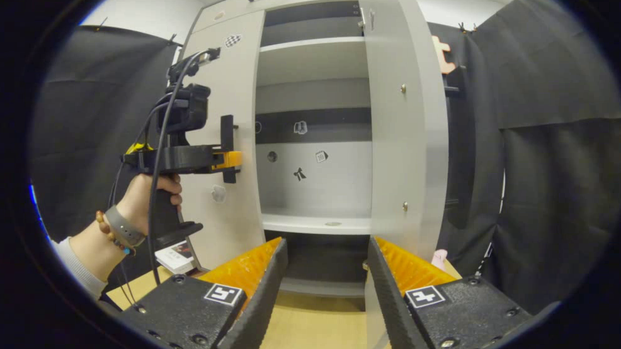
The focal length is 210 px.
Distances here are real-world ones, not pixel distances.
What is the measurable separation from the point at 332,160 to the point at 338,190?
4.65 inches

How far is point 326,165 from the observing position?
65.6cm

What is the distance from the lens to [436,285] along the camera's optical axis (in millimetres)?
67

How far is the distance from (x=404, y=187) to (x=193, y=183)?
1.523 ft

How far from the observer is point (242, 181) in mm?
405

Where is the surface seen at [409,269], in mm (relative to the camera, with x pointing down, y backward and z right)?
(65, -96, 56)

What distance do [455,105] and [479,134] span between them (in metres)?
0.214

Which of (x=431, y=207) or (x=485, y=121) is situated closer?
(x=431, y=207)

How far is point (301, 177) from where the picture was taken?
0.680 metres

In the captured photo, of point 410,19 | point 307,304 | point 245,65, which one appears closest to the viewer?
point 410,19

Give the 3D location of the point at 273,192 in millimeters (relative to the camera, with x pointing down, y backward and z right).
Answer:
(72, -711, -132)

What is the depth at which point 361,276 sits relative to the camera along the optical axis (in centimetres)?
51.5

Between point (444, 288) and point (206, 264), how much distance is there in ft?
2.051

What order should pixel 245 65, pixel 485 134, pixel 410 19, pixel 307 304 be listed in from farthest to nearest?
pixel 485 134, pixel 307 304, pixel 245 65, pixel 410 19

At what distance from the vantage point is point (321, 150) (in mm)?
651

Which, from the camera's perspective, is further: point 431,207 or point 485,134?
point 485,134

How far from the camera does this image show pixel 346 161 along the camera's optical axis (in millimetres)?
640

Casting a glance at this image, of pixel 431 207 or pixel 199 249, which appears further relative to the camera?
pixel 199 249

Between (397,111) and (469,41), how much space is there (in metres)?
1.244

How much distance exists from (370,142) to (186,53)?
0.642 metres

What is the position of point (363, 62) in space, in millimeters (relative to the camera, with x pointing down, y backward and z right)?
(-329, -433, 133)

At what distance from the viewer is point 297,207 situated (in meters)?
0.701

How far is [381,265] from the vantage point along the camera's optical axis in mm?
109
